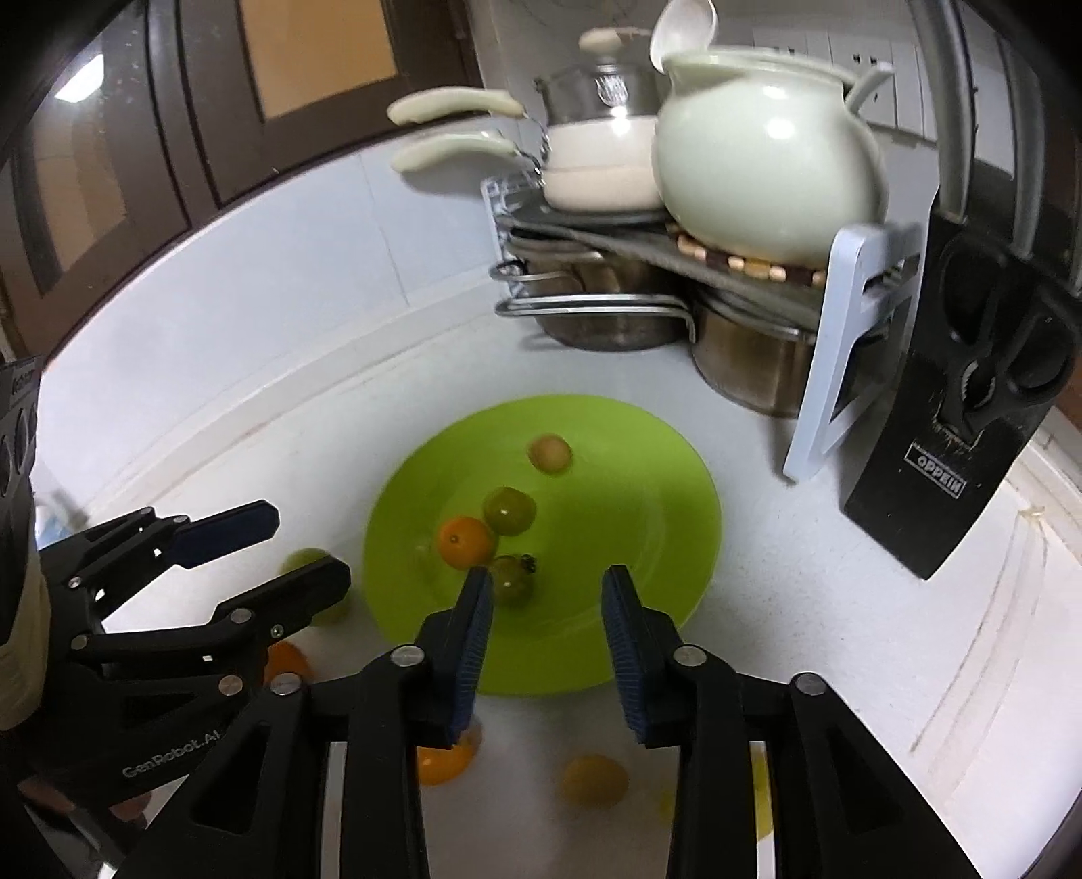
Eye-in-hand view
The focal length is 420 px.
The breadth of the yellow-green fruit at (508, 511) is about 3.1 cm.
From where the picture was taken, the green plate at (636, 499) is about 25.3 cm away.
The distance from the camera to the small orange at (464, 541) is 23.1 cm.
